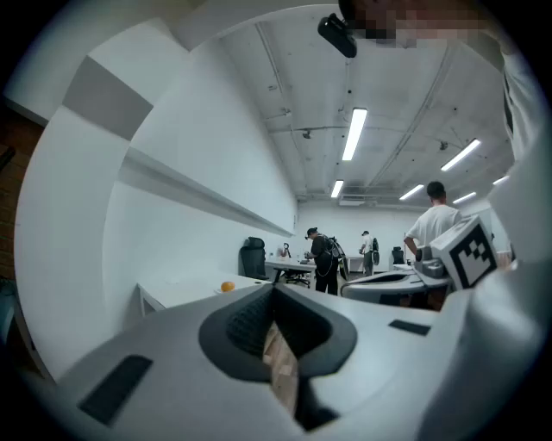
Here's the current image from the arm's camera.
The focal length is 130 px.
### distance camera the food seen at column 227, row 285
0.75 m.

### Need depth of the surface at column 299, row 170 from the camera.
3.54 m.

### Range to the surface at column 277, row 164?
2.72 m.

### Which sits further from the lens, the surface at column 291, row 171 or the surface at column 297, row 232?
The surface at column 297, row 232.

